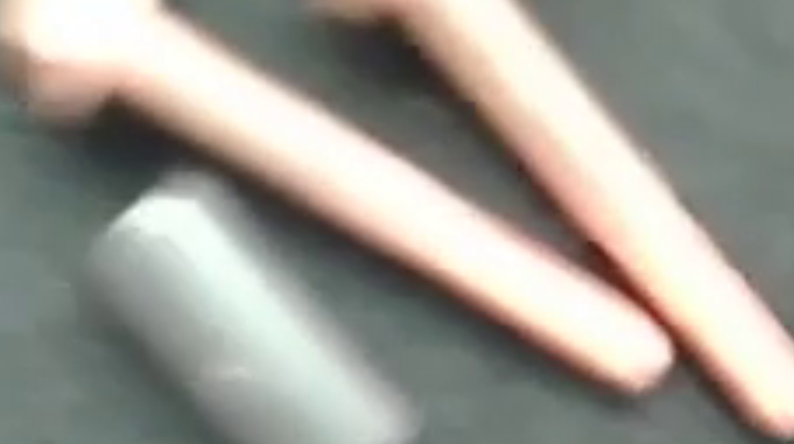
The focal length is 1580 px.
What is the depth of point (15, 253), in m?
0.16
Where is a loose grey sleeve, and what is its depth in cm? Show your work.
Pixel: (243, 340)
Edges: (190, 400), (311, 293)
Size in the image = √((311 - 190)² + (400 - 293)²) = 162 px
True size ≈ 1.6 cm
Distance from the camera = focal length × true size / size in the image = 1580 × 1.6 / 162 = 15.6 cm
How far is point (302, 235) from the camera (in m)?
0.17
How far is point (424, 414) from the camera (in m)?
0.17
